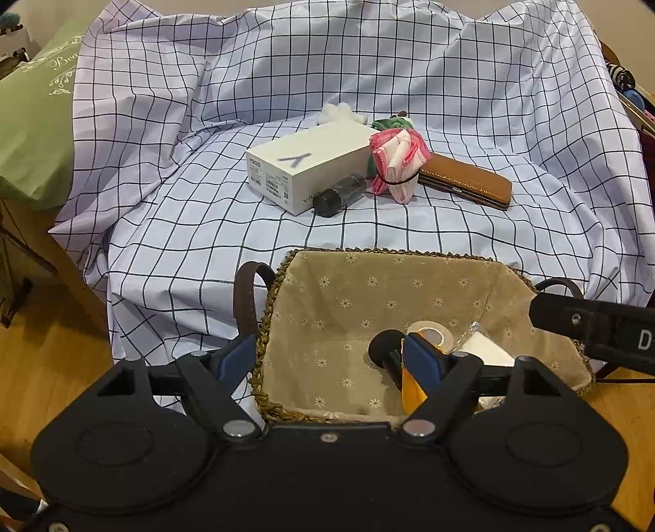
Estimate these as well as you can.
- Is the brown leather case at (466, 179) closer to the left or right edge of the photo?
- Right.
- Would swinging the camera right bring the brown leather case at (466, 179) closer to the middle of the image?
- Yes.
